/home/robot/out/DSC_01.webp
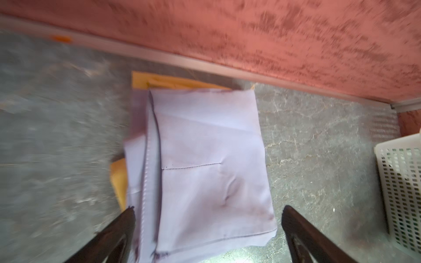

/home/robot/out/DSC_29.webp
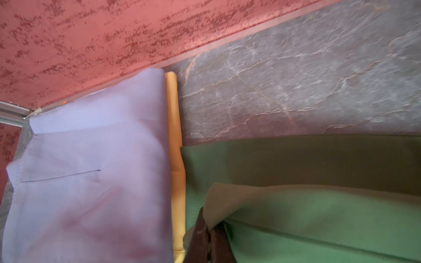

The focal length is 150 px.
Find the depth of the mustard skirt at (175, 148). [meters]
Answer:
Roughly 0.187 m from the viewpoint.
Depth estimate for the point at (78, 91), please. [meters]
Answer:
The camera is 0.325 m from the point at (78, 91).
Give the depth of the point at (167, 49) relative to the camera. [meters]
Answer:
I'd say 0.268 m.
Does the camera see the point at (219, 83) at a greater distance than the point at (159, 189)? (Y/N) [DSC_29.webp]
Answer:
Y
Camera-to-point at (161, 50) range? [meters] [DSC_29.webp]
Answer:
It's roughly 0.269 m from the lens.
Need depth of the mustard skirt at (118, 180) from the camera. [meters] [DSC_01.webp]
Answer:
0.184 m, roughly.
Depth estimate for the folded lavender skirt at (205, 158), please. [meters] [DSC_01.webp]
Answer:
Its depth is about 0.197 m.
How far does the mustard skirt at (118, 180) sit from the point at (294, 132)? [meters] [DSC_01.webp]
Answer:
Best guess: 0.363 m.
